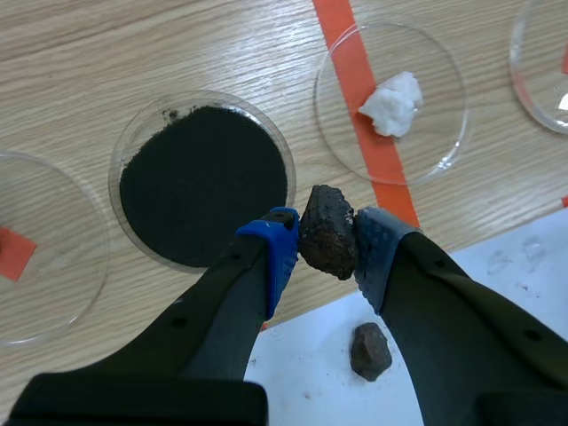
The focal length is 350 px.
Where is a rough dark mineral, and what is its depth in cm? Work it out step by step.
Location: (371, 358)
Endpoints: (361, 325), (376, 379)
Size in the image = √((376 - 361)² + (379 - 325)²) = 56 px
Actual size ≈ 2.9 cm
Distance from the camera = focal length · actual size / size in the image = 350 · 2.9 / 56 = 18.1 cm
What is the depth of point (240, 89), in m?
0.187
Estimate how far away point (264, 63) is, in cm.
18.9
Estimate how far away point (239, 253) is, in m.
0.109
